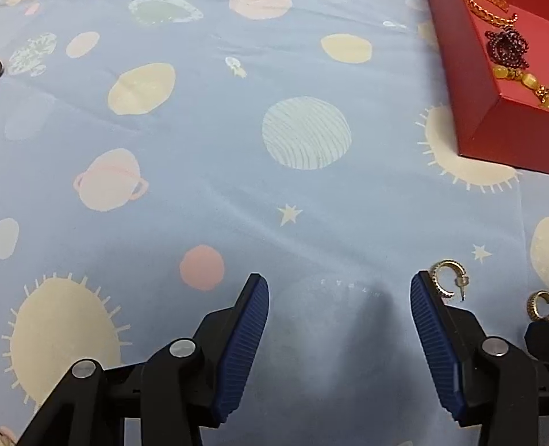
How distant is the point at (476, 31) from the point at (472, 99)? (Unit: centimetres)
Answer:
4.2 centimetres
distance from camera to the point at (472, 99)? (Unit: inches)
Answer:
6.2 inches
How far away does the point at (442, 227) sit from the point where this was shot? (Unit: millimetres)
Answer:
155 millimetres
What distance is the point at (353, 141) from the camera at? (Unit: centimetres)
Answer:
17.5 centimetres
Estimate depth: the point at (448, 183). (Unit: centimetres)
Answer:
16.5 centimetres
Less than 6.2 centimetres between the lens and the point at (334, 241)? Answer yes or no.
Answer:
no
